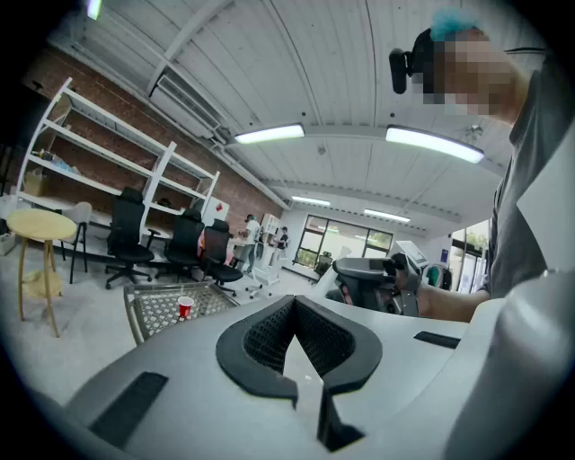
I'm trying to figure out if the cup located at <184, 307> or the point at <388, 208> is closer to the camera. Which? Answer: the cup located at <184, 307>
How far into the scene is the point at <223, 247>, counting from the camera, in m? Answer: ~2.078 meters
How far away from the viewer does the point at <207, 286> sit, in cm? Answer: ~88.5 centimeters
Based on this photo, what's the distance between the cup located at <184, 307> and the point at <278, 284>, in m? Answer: ~3.159 meters
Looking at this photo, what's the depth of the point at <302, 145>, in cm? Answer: ~228.5 centimeters
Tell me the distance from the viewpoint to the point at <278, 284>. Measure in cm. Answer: ~343.7 centimeters
